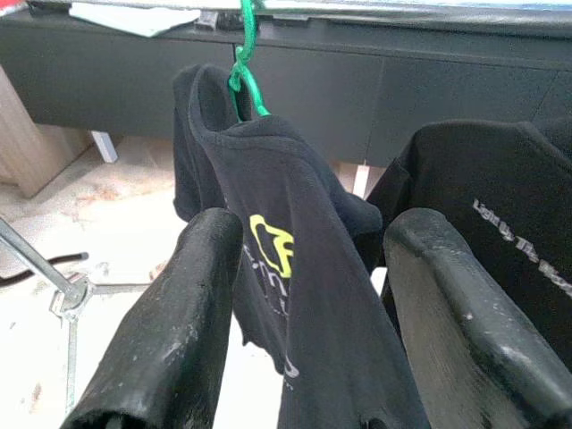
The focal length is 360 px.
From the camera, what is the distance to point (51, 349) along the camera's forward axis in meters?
0.87

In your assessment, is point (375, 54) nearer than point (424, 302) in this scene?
No

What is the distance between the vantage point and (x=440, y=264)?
0.07 m

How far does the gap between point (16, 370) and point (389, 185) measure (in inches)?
37.69

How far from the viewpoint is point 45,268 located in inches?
24.90

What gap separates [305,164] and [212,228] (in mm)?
100

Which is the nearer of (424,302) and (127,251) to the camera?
(424,302)

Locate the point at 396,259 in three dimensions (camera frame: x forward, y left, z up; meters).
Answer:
(0.095, -0.029, -0.011)

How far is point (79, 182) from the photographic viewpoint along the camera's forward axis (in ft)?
4.34

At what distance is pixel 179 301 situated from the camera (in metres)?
0.06

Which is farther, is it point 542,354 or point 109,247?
point 109,247

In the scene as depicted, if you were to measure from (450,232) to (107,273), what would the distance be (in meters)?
1.11

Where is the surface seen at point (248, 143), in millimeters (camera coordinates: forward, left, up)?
(200, 20, 41)

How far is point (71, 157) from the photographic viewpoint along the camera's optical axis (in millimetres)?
1367

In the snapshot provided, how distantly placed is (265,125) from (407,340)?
135 mm

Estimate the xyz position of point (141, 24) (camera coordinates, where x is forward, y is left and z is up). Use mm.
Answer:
(857, 344, 464)

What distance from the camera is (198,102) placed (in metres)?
0.24

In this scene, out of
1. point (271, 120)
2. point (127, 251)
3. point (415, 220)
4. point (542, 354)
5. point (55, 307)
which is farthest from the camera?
point (127, 251)

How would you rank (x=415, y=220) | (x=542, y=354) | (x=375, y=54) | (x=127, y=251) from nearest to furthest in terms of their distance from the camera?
(x=542, y=354) < (x=415, y=220) < (x=375, y=54) < (x=127, y=251)

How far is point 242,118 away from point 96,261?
991 mm

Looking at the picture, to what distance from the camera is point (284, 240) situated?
0.22m

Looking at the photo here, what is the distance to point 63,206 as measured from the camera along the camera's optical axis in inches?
48.68
